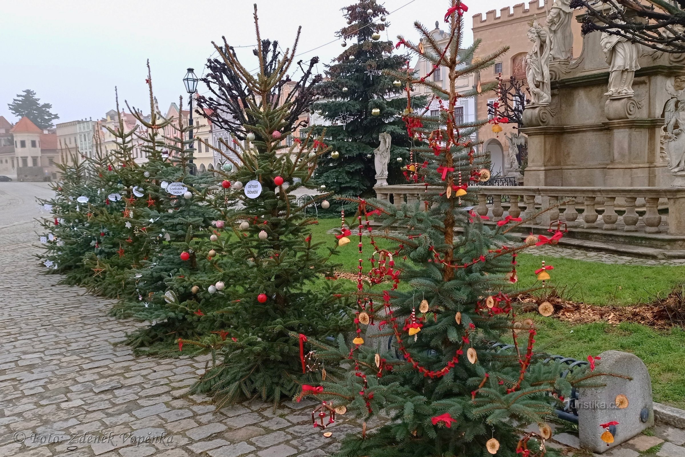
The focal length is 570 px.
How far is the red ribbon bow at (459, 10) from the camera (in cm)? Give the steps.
Edges: (444, 19), (468, 8)
Real span: about 16.2 cm
Span in the image = sqrt((468 - 444)^2 + (19 - 8)^2) = 26 px
Depth = focal length * real span / span in the image = 570 * 16.2 / 26 = 355.2 cm
